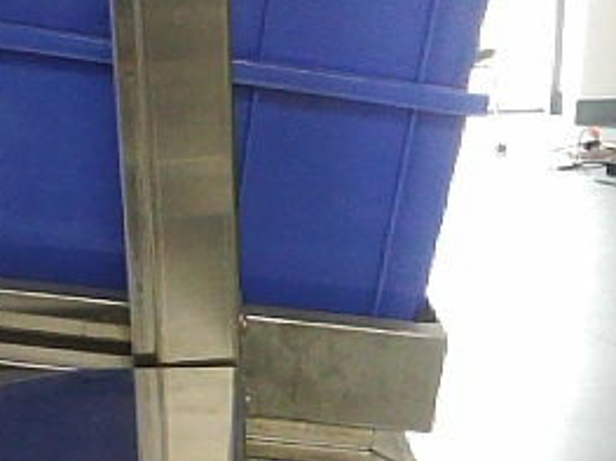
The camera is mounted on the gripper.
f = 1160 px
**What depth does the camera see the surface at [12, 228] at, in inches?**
28.9in

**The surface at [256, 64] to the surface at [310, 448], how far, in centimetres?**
25.6cm

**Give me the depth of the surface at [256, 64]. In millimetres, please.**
705mm

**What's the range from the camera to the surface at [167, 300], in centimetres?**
65.6cm

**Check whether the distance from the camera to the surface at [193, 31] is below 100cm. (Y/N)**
Y

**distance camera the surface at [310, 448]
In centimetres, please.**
76.7cm

